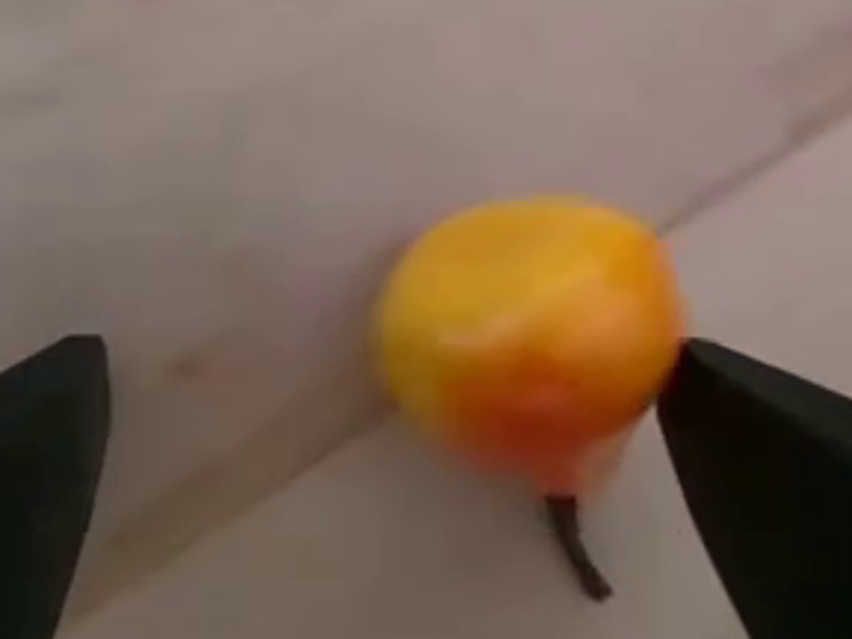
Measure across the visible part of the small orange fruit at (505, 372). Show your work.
Actual size ≈ 3.0 cm
Edges: (373, 333), (642, 413)
Size in the image = √((642 - 373)² + (413 - 333)²) = 281 px
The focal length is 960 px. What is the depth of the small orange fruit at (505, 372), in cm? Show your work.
Depth = focal length × actual size / size in the image = 960 × 3.0 / 281 = 10.2 cm
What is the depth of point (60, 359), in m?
0.098
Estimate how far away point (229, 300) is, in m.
0.117
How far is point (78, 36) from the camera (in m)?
0.116
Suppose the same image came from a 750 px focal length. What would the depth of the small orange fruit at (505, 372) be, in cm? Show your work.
Depth = focal length × actual size / size in the image = 750 × 3.0 / 281 = 8.0 cm
